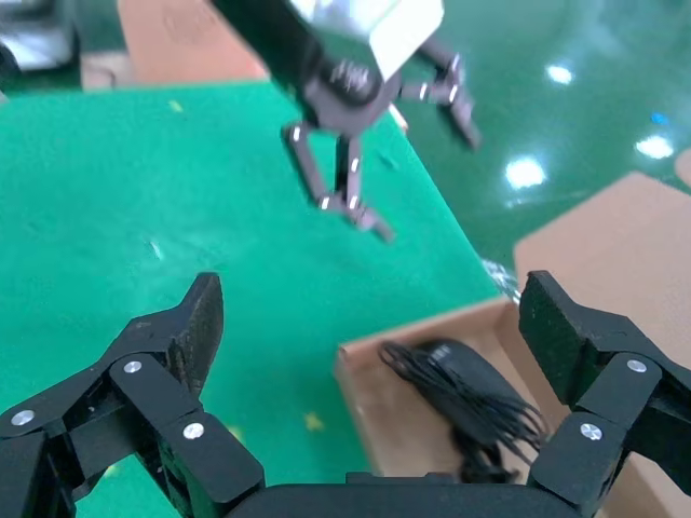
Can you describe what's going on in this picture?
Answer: A black two-jawed gripper in the foreground reaches over a green surface, with an open box holding a dark object and a bundled cord nearby. Another robotic hand with jointed fingers hangs blurrily at the top. Behind it is a shiny green floor with bright light reflections.
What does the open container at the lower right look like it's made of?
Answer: Brown cardboard
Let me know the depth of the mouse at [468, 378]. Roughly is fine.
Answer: 43 cm
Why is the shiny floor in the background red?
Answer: The floor is actually green, not red.
